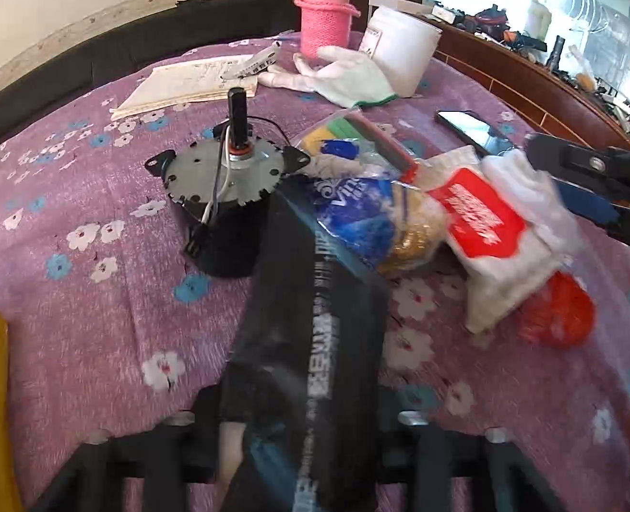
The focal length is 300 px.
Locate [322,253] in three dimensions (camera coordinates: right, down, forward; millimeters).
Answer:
(2, -1, 95)

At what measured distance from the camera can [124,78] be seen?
0.391m

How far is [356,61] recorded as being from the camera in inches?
10.83

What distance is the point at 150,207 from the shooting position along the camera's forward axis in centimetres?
18.0

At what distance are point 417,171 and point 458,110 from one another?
0.219 metres

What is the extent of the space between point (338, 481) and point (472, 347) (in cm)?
11.0

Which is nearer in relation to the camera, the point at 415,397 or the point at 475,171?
the point at 415,397

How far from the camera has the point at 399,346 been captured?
133 mm

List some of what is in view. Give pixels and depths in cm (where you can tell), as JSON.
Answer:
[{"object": "red plastic ball", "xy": [557, 308]}, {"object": "black motor", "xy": [226, 201], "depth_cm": 11.3}, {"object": "blue label", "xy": [361, 211], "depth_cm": 14.3}, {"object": "long black packet", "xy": [307, 346], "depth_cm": 7.7}]

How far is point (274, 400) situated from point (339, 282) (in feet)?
0.131

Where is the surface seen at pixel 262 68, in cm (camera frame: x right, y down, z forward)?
(-6.6, -25.6, 33.8)

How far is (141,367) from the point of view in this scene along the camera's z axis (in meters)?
0.116

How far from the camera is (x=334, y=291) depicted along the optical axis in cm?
8.7

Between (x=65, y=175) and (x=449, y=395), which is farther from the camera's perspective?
(x=65, y=175)

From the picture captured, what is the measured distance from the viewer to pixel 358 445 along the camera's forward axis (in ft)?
0.210

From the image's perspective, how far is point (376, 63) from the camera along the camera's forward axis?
0.948 feet

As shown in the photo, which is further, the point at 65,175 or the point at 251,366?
the point at 65,175

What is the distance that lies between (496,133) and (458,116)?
5.0cm
